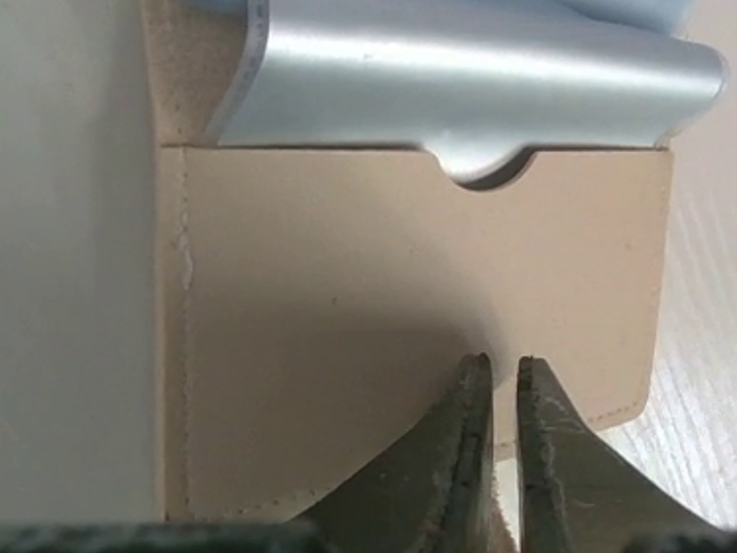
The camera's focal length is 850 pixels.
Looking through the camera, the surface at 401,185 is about 133 mm away.
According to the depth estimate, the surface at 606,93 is 137 mm from the camera.
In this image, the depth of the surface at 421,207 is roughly 135 mm.
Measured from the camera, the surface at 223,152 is 117 mm away.
